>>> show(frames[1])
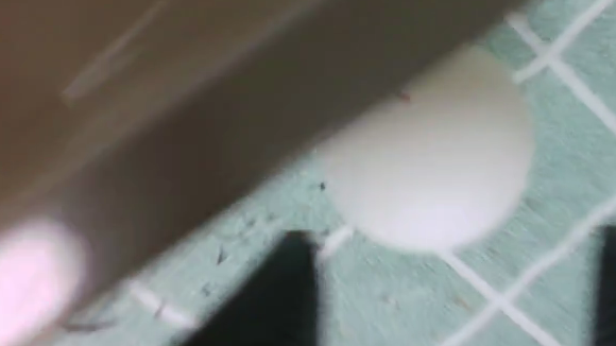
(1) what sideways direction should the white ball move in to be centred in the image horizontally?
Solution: left
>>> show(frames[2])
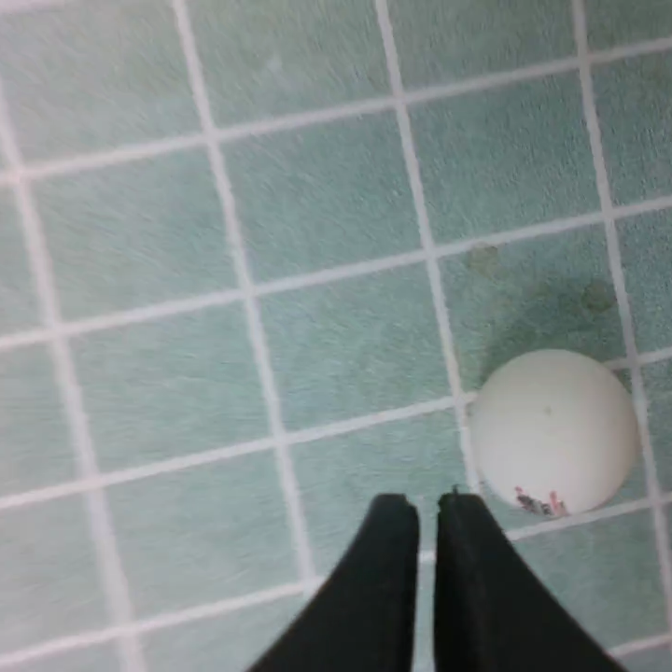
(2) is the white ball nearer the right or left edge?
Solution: right
